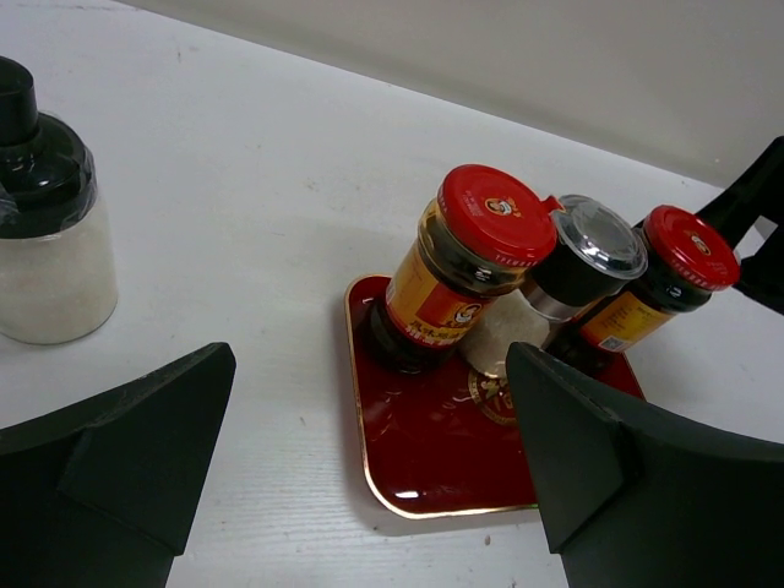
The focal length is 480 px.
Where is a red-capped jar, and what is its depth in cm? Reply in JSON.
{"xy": [485, 229], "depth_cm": 22.6}
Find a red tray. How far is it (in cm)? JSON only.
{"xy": [439, 435], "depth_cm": 30.9}
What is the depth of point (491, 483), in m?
0.303
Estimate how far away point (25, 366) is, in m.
0.249
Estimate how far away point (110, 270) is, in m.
0.265
